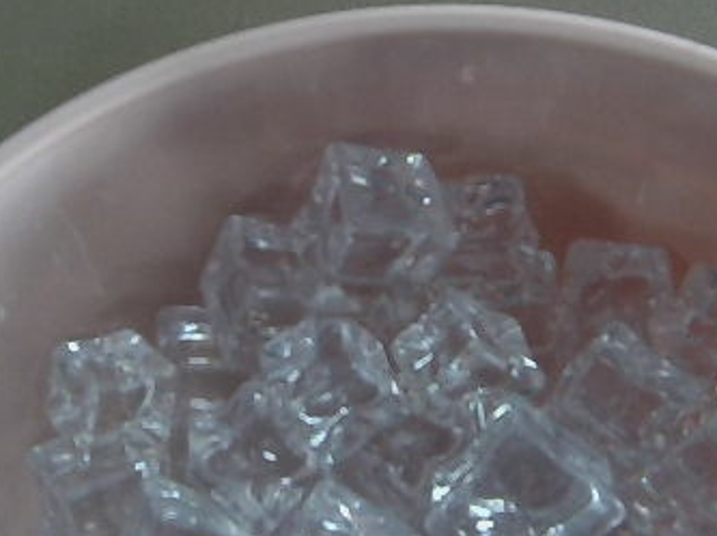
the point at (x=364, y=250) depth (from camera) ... 18 centimetres.
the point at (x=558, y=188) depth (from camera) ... 18 centimetres.
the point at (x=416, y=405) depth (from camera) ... 18 centimetres.
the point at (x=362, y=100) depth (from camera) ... 15 centimetres.
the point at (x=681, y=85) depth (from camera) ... 13 centimetres.
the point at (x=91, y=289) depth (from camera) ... 18 centimetres.
